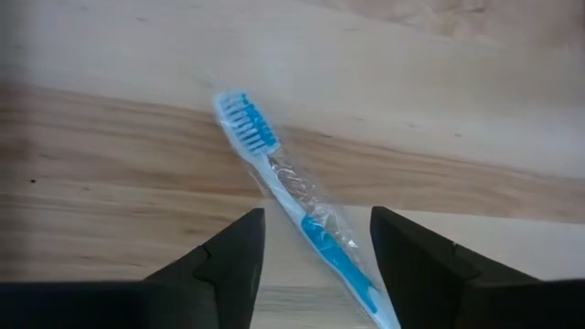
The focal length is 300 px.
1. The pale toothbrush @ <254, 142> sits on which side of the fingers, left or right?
left
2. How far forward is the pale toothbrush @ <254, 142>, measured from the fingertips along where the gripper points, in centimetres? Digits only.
2.4
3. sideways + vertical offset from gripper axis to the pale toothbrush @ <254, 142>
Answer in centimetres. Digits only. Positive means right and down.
-2.7, -2.3
